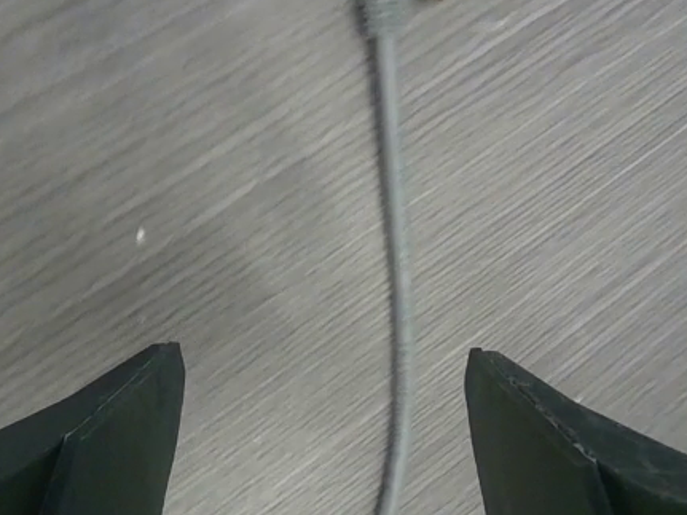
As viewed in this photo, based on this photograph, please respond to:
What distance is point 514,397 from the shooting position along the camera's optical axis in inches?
4.46

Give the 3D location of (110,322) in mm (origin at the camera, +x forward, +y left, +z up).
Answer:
(196, 67, -19)

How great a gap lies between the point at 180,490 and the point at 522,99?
0.169 m

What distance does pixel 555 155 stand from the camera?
244mm

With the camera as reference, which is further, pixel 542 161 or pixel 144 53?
pixel 542 161

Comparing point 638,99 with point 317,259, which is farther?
point 638,99

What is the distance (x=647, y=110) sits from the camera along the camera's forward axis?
10.07 inches

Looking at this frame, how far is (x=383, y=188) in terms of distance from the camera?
222mm

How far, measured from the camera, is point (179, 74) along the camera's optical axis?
0.644ft

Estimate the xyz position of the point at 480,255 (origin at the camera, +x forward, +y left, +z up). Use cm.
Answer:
(23.7, -4.7, 0.0)

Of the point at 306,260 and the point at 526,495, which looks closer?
the point at 526,495

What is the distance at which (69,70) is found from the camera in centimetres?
18.6

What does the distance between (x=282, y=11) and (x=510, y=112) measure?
84 millimetres

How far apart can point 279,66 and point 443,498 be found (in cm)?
15.7

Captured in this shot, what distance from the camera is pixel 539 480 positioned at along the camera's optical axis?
0.325ft

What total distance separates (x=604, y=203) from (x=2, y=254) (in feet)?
0.660

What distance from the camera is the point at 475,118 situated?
0.757 ft

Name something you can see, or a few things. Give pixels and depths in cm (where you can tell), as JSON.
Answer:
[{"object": "thin grey cable", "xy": [397, 297]}, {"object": "dark grey wood-grain tabletop", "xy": [58, 136], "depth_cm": 18.7}]
